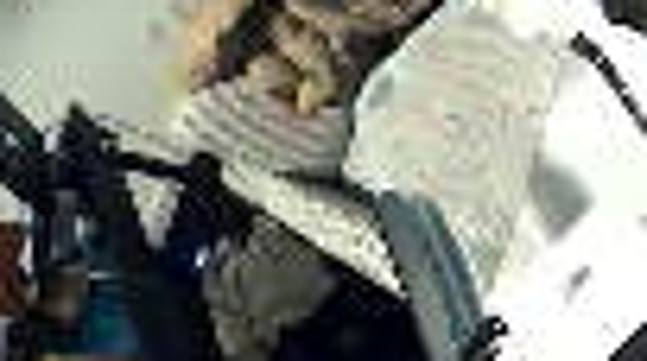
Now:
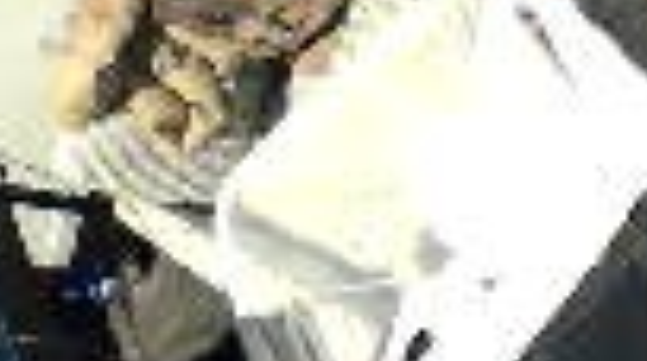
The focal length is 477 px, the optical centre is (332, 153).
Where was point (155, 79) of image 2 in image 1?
[271, 47]
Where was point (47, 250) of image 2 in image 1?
[152, 213]
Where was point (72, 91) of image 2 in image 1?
[193, 56]
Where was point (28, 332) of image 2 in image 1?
[136, 273]
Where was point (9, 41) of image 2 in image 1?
[122, 25]
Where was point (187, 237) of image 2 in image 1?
[290, 202]
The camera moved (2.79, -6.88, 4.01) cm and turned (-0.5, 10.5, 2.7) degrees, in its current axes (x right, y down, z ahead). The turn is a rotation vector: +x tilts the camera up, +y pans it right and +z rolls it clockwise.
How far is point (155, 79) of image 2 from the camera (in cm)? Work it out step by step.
In image 1: (271, 47)
Lens distortion: too large to triangulate
Estimated depth ≈ 84.8 cm
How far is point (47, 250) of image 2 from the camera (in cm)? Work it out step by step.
In image 1: (152, 213)
Lens distortion: too large to triangulate
Estimated depth ≈ 226.4 cm
